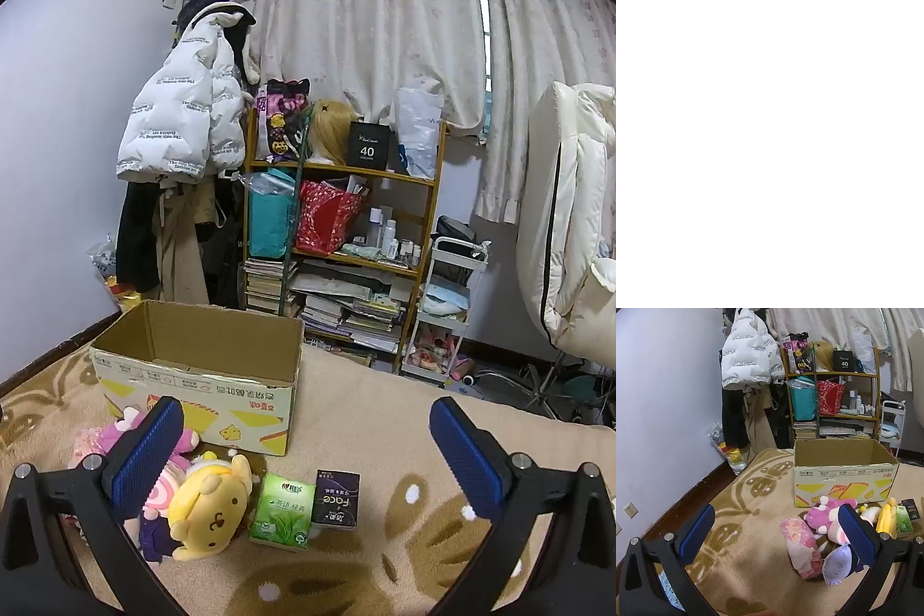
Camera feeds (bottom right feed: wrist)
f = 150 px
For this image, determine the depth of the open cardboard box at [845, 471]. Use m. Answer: 0.26
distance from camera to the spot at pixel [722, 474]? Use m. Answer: 1.32
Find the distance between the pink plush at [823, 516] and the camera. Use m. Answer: 0.25
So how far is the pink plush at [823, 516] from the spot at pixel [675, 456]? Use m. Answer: 1.05
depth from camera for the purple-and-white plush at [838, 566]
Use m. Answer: 0.15
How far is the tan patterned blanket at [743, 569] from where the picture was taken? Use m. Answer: 0.22
